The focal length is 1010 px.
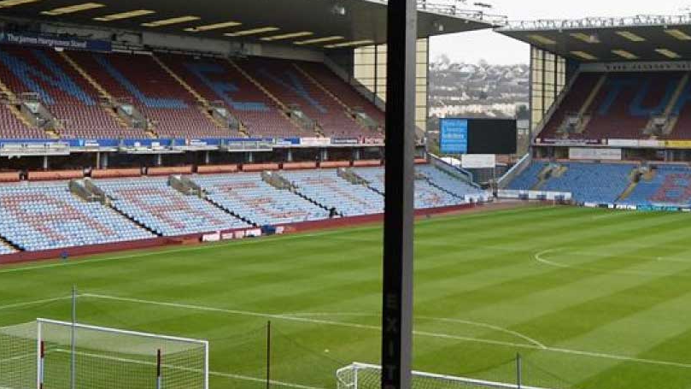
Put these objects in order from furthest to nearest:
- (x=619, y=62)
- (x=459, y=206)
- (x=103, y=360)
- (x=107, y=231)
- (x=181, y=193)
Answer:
(x=619, y=62) > (x=459, y=206) > (x=181, y=193) > (x=107, y=231) > (x=103, y=360)

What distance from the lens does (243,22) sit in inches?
2031

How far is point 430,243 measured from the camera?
4204 cm

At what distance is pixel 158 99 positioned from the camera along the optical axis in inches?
2035

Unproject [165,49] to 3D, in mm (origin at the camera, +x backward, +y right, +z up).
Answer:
(-55497, -9882, 7957)

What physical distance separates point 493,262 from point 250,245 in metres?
10.3

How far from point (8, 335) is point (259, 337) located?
5269 millimetres

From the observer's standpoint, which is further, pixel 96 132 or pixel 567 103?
pixel 567 103

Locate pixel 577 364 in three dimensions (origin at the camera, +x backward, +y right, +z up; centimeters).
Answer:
(-1962, 451, -330)

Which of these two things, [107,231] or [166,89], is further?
[166,89]

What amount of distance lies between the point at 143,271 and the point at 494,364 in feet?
52.6

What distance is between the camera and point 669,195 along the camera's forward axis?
6463 centimetres

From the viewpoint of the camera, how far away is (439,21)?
5206 cm

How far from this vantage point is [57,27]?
4920 centimetres

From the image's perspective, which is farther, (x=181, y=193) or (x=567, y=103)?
(x=567, y=103)

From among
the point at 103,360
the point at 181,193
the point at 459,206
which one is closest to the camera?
the point at 103,360

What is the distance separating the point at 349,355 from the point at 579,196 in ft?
165

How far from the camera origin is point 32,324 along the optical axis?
21.2 metres

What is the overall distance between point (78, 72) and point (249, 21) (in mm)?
8896

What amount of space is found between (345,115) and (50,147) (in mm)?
23300

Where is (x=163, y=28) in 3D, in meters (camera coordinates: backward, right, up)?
(-53.39, -9.59, 8.73)

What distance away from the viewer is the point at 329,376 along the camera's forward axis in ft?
60.9

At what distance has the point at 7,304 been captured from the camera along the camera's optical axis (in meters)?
25.9
